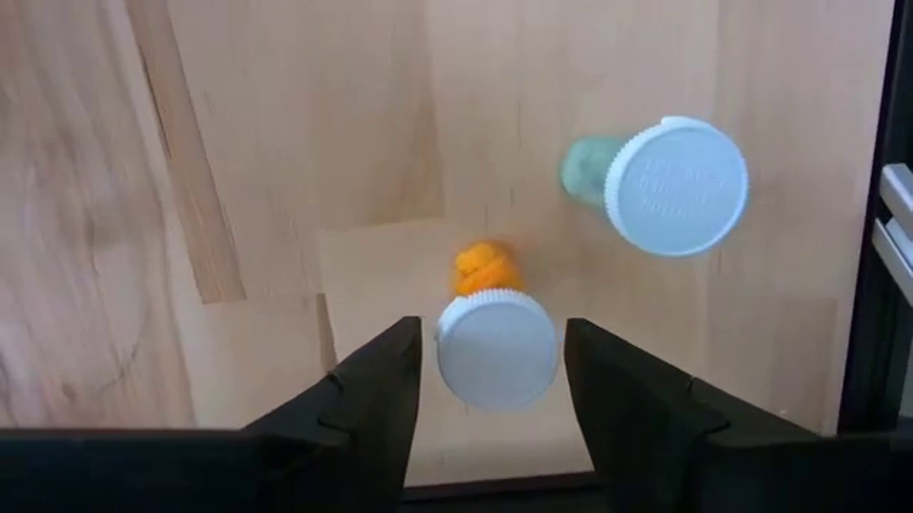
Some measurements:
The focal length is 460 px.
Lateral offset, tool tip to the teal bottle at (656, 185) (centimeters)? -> right: 2.9 cm
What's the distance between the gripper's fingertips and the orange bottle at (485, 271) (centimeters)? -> roughly 4.4 cm
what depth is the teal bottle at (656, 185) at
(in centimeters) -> roughly 9.2 cm
